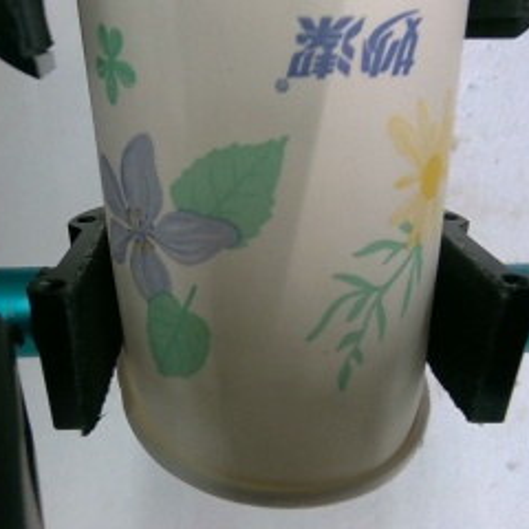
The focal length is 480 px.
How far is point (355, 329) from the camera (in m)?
0.08
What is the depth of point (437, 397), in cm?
18.7
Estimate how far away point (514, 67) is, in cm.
20.6
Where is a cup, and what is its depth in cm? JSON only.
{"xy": [272, 104], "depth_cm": 6.3}
